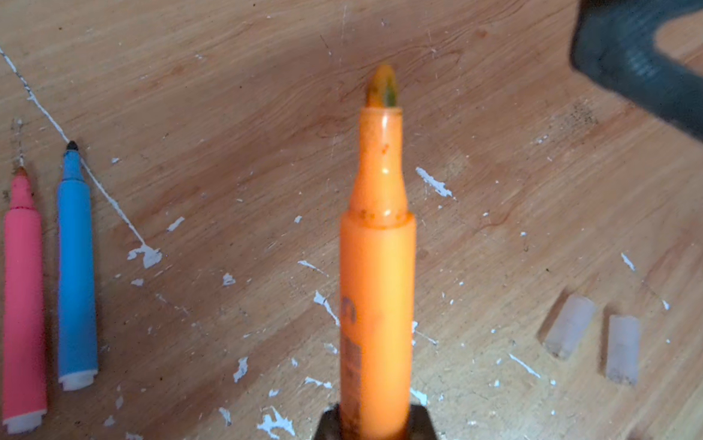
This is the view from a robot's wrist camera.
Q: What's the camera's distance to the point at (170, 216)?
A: 236 millimetres
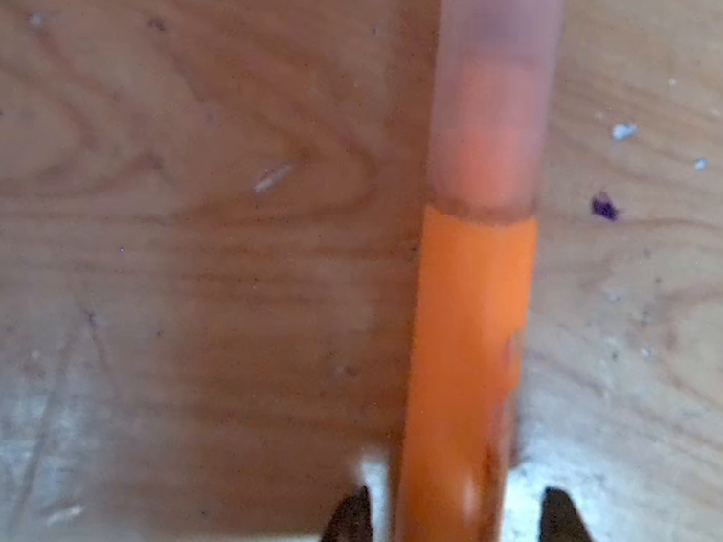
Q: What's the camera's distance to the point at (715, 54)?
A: 88 millimetres
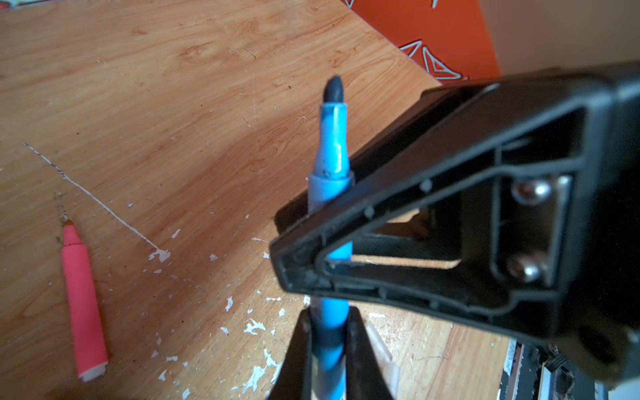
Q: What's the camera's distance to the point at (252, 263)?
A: 231 millimetres
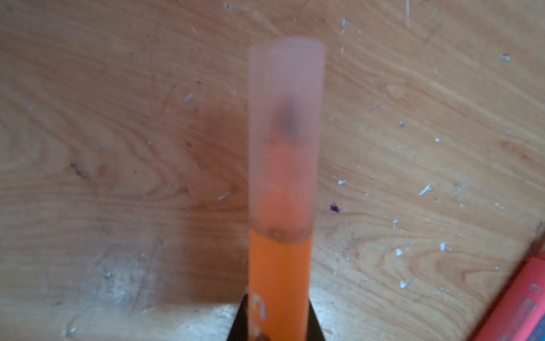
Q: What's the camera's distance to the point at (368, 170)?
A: 106 millimetres
